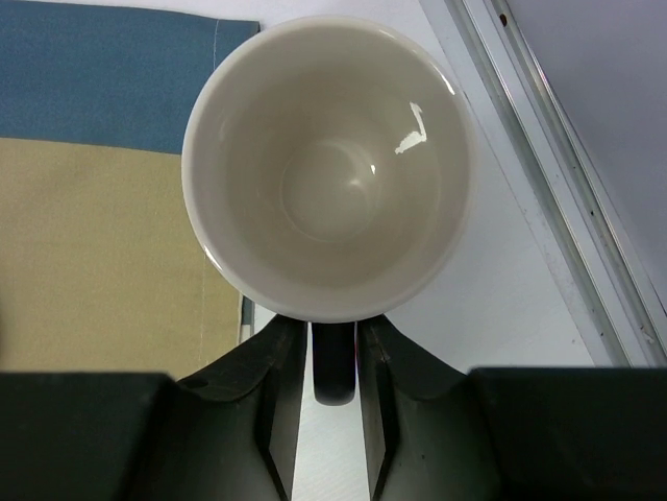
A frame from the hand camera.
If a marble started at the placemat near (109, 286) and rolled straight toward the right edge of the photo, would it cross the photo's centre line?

Yes

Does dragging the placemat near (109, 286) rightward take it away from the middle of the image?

No

